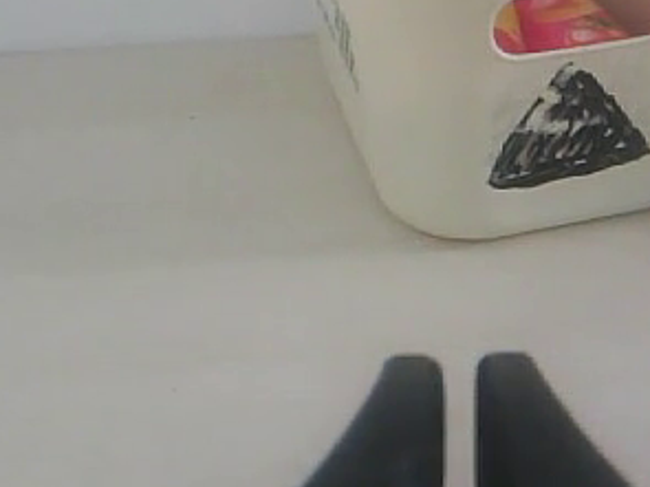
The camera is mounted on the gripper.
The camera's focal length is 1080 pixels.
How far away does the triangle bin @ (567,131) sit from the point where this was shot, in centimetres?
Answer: 44.2cm from the camera.
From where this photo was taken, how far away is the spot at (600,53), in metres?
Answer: That's 0.420m.
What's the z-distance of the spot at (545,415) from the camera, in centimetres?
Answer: It's roughly 9.9cm from the lens.
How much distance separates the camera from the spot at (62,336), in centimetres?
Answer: Depth: 45.7cm.
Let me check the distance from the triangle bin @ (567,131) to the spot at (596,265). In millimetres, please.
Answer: Somewhere around 60mm.
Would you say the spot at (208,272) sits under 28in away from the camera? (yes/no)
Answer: yes
